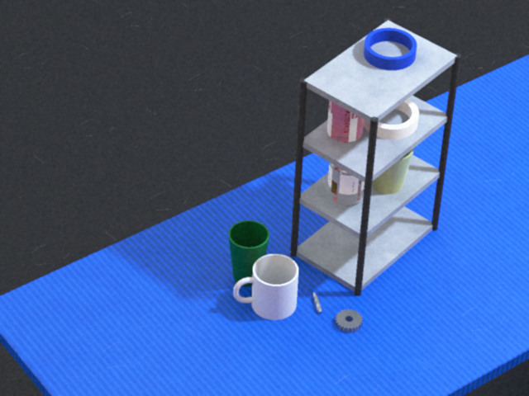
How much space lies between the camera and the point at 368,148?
2871 mm

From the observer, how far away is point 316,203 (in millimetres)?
3070

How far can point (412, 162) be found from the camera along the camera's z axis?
10.375 ft

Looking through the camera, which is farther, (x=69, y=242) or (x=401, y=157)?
(x=69, y=242)

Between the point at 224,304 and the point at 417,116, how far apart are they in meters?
0.486

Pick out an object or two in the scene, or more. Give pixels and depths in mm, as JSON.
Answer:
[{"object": "mug", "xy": [272, 287], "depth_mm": 2999}, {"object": "gear", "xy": [350, 317], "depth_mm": 3052}]

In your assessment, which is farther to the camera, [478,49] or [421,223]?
[478,49]

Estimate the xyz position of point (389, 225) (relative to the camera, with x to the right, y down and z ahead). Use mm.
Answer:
(238, 53, 3229)

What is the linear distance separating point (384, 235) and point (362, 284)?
0.139m

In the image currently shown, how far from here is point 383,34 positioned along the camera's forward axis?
9.770ft

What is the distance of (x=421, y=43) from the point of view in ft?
9.807

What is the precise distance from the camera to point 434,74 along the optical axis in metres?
2.930

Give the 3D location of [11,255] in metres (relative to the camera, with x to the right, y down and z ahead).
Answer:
(-0.618, 0.140, 4.148)

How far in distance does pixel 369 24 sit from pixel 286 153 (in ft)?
2.057

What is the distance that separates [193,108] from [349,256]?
1.509m

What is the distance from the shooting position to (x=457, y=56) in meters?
2.964

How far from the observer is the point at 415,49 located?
115.54 inches
